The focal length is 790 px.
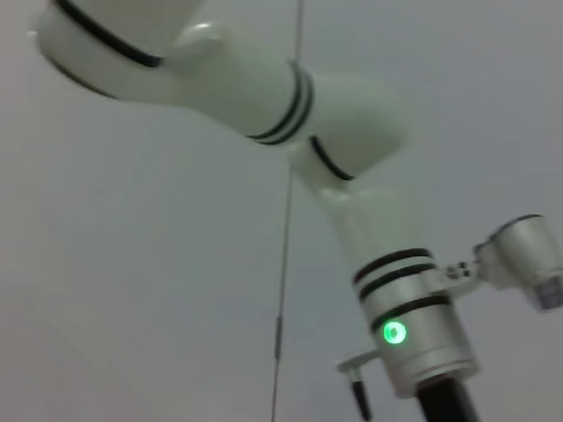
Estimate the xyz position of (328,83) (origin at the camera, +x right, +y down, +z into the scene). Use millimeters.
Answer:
(32, -88, 550)

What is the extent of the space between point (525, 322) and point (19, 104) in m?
0.58

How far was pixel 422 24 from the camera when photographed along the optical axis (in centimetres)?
85.6

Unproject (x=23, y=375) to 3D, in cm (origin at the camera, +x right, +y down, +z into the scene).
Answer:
(-25.8, 16.4, 80.1)

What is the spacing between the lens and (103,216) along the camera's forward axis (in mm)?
813

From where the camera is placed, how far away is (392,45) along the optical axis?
2.794ft

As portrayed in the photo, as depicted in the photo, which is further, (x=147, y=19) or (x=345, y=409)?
(x=345, y=409)

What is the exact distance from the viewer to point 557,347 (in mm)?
869

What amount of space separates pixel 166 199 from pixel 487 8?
1.318 ft

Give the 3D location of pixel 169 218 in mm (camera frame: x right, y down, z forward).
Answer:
(-116, 8, 819)

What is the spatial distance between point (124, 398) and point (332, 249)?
0.857 feet

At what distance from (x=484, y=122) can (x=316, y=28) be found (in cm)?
20.9

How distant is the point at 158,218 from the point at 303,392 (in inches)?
9.24

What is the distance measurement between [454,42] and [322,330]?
0.34 meters

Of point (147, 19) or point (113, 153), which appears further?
point (113, 153)

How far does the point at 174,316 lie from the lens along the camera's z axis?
81.8 cm

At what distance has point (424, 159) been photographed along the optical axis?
85.3 centimetres

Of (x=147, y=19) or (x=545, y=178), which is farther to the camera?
(x=545, y=178)

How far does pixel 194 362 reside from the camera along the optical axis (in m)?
0.82

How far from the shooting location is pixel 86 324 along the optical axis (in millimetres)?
808

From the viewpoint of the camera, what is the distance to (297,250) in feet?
2.73
